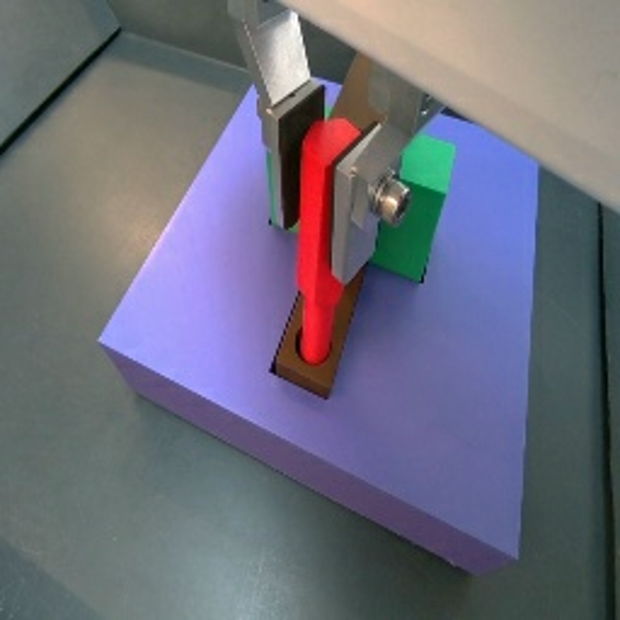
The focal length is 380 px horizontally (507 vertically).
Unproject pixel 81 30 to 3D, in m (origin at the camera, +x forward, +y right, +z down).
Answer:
(0.425, -0.252, -0.238)

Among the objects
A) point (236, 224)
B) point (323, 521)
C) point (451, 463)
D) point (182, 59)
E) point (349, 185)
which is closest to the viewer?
point (349, 185)

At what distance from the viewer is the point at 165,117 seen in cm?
38.7

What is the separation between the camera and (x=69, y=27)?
1.366 feet

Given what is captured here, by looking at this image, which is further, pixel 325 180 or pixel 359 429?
pixel 359 429

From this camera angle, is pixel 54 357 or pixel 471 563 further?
pixel 54 357

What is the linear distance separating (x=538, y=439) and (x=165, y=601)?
0.786 ft

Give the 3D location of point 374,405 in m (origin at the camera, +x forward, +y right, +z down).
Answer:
(0.197, 0.037, 0.038)

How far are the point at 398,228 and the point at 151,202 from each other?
230mm

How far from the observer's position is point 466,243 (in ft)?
0.799

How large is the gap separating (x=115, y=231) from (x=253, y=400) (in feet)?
0.663

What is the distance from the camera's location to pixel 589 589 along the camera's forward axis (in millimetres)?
209

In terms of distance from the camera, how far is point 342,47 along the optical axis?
0.379 metres

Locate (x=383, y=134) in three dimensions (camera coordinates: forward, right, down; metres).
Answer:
(0.117, 0.025, -0.041)

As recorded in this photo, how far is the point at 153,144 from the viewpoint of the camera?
0.369 meters

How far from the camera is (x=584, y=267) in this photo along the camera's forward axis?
30.3 centimetres

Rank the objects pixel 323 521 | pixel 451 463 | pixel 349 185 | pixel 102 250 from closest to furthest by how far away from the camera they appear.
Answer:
pixel 349 185 < pixel 451 463 < pixel 323 521 < pixel 102 250

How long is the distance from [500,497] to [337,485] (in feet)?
0.259

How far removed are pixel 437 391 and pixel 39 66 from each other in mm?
455

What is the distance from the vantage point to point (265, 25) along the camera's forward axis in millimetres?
123

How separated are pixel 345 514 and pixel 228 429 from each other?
0.079 metres

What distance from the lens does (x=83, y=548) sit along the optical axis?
21.8 centimetres

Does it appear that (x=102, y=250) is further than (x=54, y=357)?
Yes
